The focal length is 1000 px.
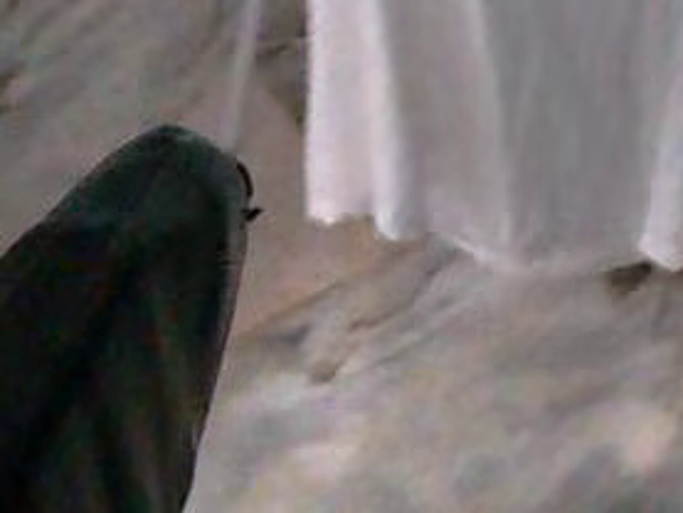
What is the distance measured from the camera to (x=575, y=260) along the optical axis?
70.5 centimetres

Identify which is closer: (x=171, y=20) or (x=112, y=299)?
(x=112, y=299)

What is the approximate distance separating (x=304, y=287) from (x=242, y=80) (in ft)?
0.705

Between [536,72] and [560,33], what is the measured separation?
0.088 feet

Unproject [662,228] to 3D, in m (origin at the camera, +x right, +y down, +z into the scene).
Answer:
(0.229, -0.019, 0.694)

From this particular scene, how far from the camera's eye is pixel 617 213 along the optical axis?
68.4 cm

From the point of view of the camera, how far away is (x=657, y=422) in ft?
2.601

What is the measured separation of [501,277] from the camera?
0.887 meters

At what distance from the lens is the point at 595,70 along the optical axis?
1.883 feet

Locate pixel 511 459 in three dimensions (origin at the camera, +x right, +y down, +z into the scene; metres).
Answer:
(0.135, 0.160, 0.796)

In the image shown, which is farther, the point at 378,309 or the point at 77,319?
the point at 378,309

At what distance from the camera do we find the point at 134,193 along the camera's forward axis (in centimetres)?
8.4

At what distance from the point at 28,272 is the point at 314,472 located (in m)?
0.758

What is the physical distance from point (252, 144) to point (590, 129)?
461 mm

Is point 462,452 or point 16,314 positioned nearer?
point 16,314

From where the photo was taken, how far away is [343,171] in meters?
0.594

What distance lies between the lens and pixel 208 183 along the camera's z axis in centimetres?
9.1

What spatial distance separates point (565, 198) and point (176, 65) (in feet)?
1.819

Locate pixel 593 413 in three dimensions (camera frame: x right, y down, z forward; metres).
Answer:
(0.204, 0.127, 0.806)

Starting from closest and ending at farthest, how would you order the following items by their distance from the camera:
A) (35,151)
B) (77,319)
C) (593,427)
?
(77,319), (593,427), (35,151)

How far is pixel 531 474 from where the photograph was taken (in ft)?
2.582

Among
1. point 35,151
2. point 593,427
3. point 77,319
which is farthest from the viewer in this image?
point 35,151
